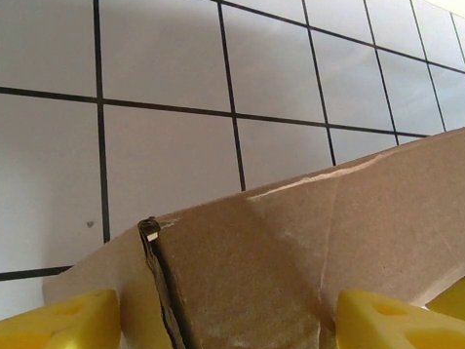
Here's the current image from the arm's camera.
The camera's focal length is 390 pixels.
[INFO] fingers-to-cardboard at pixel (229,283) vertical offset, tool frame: 1.3 cm up
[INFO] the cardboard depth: 8.3 cm
